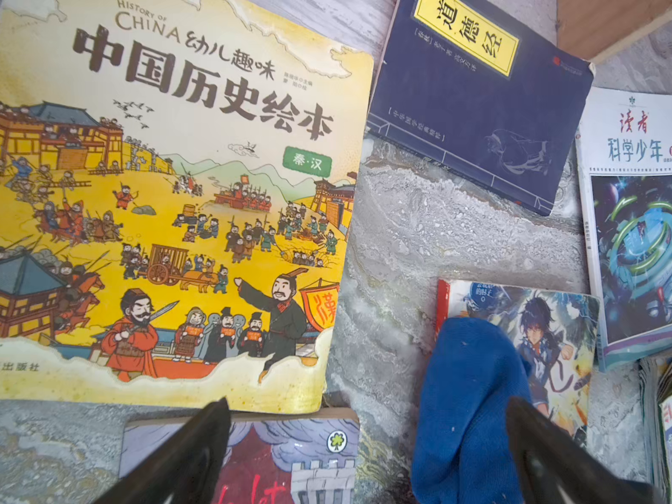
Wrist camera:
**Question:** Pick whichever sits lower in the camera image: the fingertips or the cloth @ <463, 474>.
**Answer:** the cloth @ <463, 474>

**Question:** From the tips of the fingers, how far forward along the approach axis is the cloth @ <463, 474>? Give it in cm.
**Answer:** 4.3 centimeters

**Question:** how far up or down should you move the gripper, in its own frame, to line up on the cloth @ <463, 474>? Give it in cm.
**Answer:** 11.8 centimeters down

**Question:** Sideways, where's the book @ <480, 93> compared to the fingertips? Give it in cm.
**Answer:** 9.0 centimeters to the right

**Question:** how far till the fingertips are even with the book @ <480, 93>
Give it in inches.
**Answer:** 7.7 inches

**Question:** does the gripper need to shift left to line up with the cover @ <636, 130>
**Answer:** no

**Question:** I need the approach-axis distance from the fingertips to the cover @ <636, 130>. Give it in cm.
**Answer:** 26.8 centimeters

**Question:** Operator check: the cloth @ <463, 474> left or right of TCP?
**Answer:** right

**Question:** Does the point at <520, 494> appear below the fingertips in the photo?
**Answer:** yes

